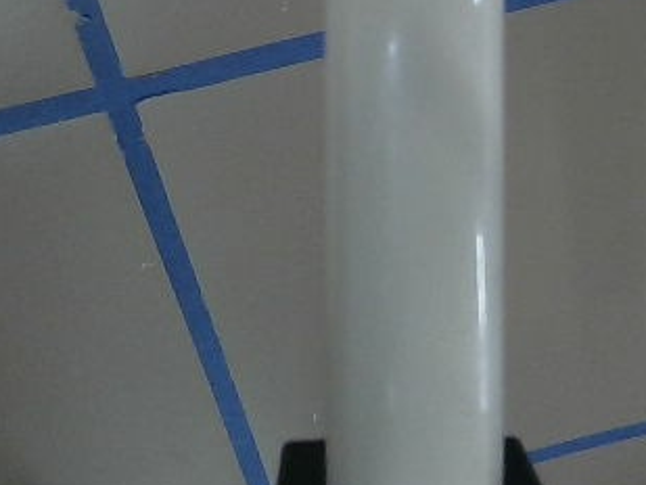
In this image, the depth of the surface at (x=15, y=53) is roughly 30cm.
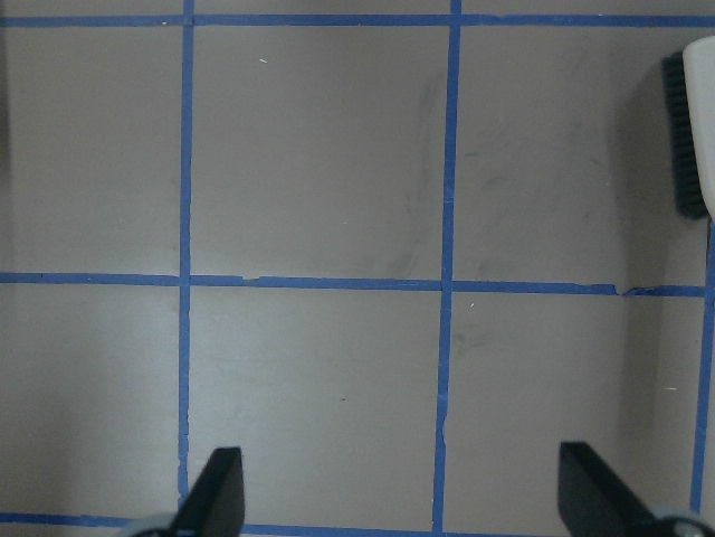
In this image, the depth of the surface at (x=146, y=445) is roughly 50cm.
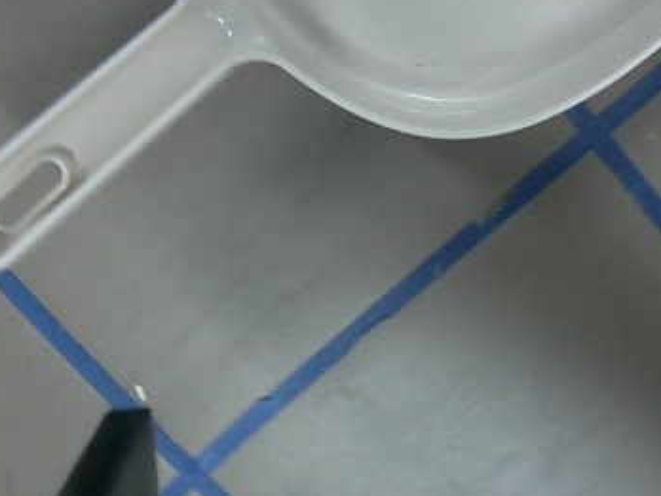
In this image, the depth of the surface at (x=566, y=145) is roughly 39cm.
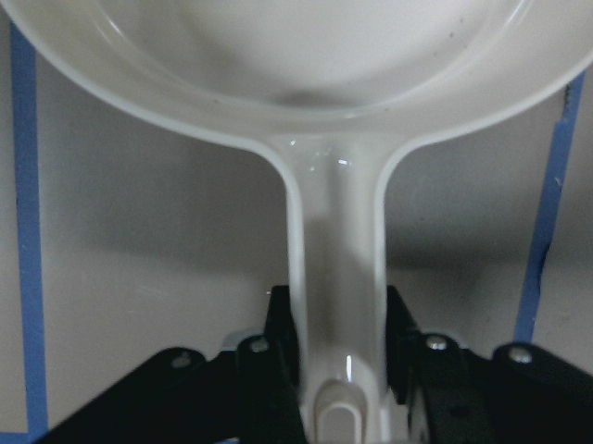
In this image, the depth of the surface at (x=296, y=123) is roughly 16cm.
